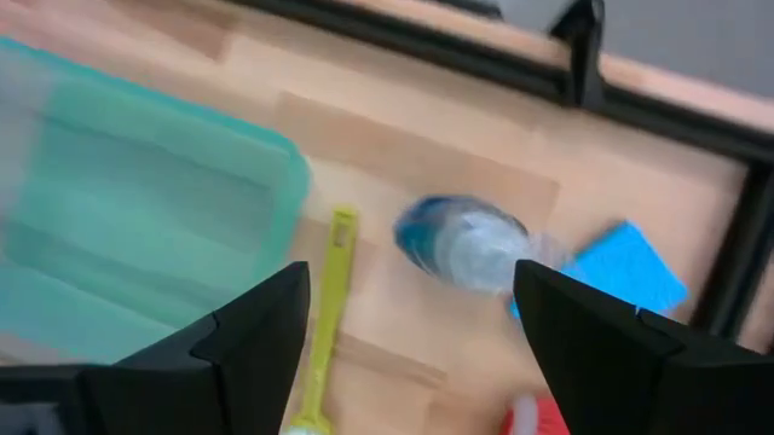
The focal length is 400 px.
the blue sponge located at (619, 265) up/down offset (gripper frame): down: 7.2 cm
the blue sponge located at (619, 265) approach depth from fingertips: 14.6 cm
